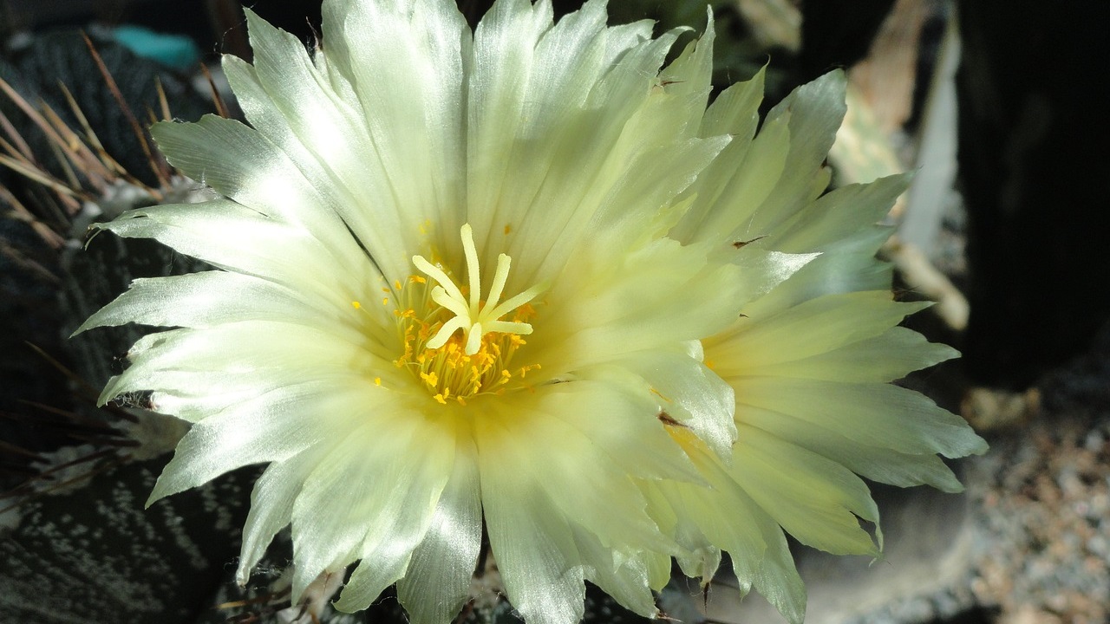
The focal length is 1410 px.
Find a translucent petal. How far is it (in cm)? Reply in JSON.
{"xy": [242, 363], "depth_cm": 16.0}
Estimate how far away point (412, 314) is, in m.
0.20
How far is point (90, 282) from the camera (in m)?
0.20
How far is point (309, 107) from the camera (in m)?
0.17
